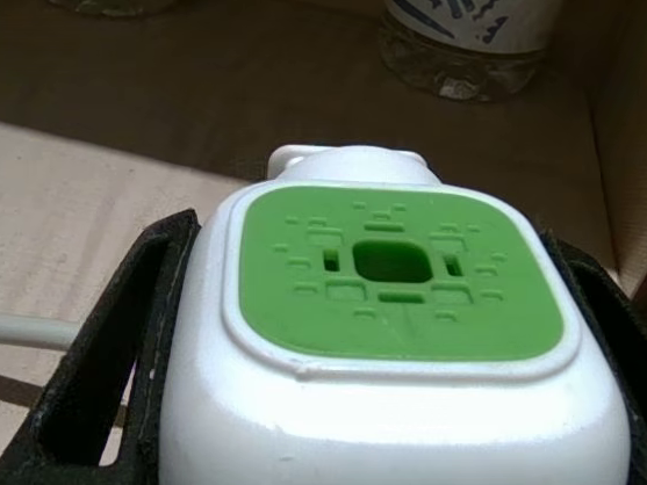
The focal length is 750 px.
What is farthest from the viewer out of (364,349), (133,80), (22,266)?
(133,80)

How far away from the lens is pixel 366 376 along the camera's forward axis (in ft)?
0.237

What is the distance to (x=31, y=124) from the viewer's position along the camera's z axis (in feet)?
0.798

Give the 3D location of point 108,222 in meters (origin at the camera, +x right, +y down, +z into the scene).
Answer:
(-0.061, -0.006, 0.210)

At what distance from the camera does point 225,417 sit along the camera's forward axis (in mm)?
70

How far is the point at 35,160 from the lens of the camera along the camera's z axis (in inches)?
8.96

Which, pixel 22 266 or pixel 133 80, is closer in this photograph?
pixel 22 266

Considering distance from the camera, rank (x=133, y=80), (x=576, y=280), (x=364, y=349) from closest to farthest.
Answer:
(x=364, y=349) → (x=576, y=280) → (x=133, y=80)

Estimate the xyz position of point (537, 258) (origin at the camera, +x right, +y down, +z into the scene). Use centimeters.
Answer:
(2.6, 0.2, 9.1)

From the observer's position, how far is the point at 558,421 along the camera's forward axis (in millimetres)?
73

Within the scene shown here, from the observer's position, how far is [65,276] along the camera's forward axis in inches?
7.48

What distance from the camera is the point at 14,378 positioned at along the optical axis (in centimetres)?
16.4

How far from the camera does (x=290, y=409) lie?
0.070 metres

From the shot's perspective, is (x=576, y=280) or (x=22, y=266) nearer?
(x=576, y=280)

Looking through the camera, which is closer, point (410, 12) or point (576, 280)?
point (576, 280)

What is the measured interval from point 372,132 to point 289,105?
0.106 feet

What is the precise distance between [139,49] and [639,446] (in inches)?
10.14

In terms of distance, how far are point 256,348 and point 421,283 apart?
0.071ft

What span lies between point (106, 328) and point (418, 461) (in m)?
0.045

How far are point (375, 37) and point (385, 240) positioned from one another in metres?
0.262

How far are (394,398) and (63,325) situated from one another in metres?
0.096

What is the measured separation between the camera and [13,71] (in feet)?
0.879

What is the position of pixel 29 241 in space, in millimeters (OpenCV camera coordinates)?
(-78, 0, 198)
